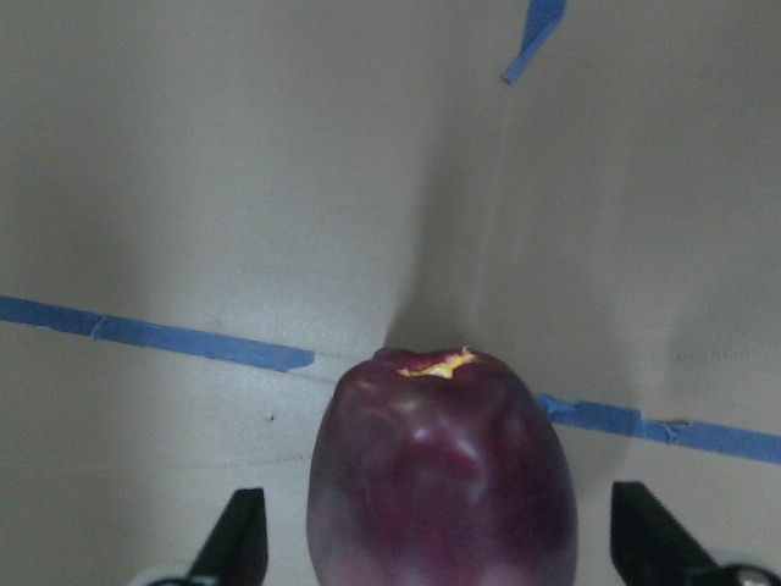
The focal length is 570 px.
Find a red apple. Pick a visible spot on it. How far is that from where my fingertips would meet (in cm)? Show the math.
Where the fingertips would meet: pixel (434, 497), depth ≈ 16.0 cm
Red apple: pixel (441, 487), depth ≈ 13.7 cm
Ahead = object depth - fingertip depth = 13.7 - 16.0 = -2.3 cm
Right of the fingertips ≈ 0.0 cm
Down from the fingertips ≈ -1.1 cm
Total distance = √(ahead² + right² + down²) = √((-2.3)² + 0.0² + (-1.1)²) = 2.5 cm
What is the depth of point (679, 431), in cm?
18.3
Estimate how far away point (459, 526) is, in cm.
13.6
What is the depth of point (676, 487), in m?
0.188
